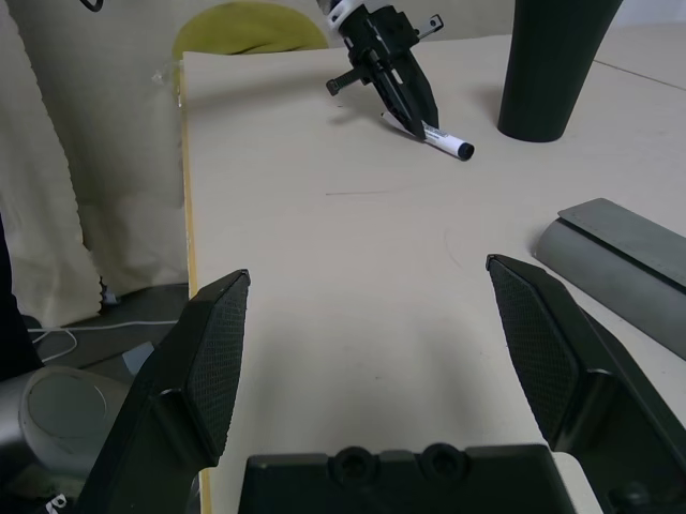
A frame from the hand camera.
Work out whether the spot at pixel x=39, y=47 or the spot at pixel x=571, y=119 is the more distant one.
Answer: The spot at pixel x=39, y=47
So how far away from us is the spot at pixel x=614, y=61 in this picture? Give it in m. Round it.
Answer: 0.56 metres
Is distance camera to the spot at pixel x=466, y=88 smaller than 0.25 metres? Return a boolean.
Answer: False
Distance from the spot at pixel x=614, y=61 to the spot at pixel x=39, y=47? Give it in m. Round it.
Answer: 1.01 metres
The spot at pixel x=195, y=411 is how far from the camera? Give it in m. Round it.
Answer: 0.08 metres
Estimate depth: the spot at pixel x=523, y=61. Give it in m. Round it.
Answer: 0.33 metres
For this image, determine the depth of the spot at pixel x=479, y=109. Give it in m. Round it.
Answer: 0.42 metres
